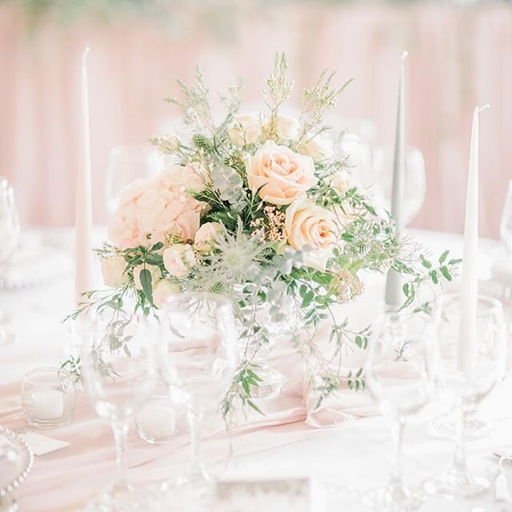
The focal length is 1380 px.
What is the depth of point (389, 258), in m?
1.512
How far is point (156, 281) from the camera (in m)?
1.509
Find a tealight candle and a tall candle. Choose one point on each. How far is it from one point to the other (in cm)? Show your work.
Tealight candle: at (158, 421), depth ≈ 144.9 cm
Tall candle: at (469, 263), depth ≈ 143.9 cm
Offset in the image plane ≈ 36.4 cm
Depth offset = 144.9 - 143.9 = 1.0 cm
Distance = √(offset in the image plane² + depth offset²) = √(36.4² + 1.0²) = 36.4 cm
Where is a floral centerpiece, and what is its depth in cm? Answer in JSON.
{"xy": [257, 227], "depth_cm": 148.4}
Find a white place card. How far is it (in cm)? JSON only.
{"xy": [42, 442], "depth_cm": 144.3}
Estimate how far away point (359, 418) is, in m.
1.512
